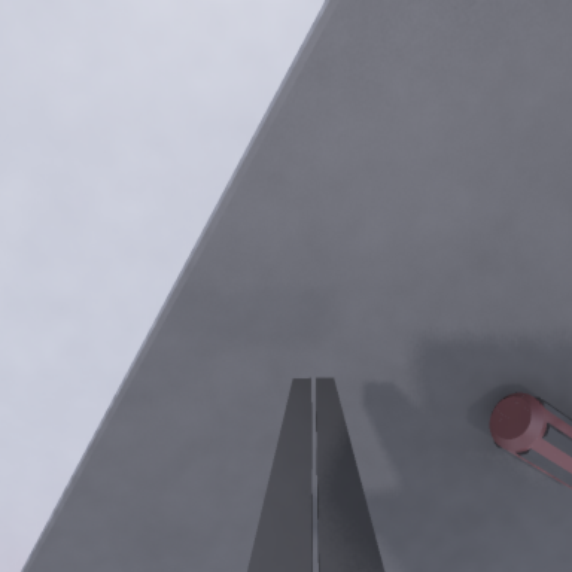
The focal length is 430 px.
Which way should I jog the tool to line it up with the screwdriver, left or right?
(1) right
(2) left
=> 1
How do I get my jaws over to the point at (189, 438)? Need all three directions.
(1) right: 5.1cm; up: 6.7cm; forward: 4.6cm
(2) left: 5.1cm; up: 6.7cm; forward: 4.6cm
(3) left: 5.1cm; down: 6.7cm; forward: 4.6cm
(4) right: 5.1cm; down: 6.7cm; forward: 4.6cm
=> 3
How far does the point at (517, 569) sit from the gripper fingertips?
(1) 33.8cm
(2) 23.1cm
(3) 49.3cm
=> 2
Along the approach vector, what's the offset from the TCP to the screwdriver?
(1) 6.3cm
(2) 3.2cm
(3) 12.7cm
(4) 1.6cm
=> 2
